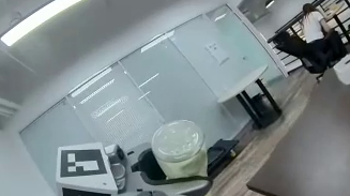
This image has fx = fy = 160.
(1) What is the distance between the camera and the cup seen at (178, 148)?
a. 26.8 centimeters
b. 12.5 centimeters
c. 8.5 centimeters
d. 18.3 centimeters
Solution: d. 18.3 centimeters
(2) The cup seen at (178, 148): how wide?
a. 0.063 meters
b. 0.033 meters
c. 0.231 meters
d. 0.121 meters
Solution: a. 0.063 meters
